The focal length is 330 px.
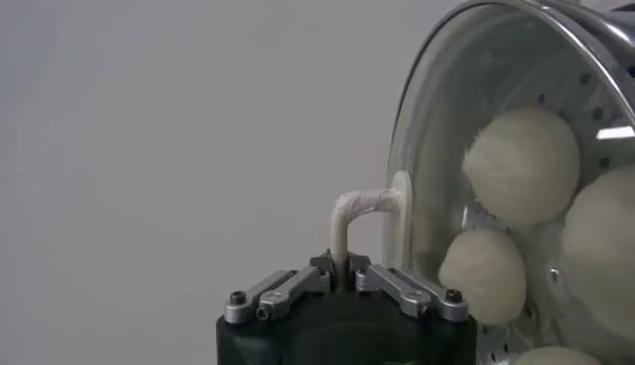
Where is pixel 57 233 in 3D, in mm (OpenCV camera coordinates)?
(-402, 76, 496)

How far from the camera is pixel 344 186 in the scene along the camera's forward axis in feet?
1.645

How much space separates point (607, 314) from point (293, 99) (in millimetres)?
431

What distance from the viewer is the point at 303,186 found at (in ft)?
1.640

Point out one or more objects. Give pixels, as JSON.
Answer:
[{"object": "perforated tray", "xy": [595, 110]}]

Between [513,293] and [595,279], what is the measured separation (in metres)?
0.114

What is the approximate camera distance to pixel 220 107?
489 millimetres

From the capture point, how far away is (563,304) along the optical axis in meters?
0.206

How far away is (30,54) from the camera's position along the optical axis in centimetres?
47.9

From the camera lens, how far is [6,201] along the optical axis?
49.1 cm

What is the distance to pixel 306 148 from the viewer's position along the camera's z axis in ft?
1.628

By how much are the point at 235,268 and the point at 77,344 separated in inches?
10.73

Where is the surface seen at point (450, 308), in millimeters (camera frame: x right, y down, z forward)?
(61, 57, 149)

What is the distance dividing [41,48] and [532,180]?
2.107ft

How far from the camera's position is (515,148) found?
20.1cm
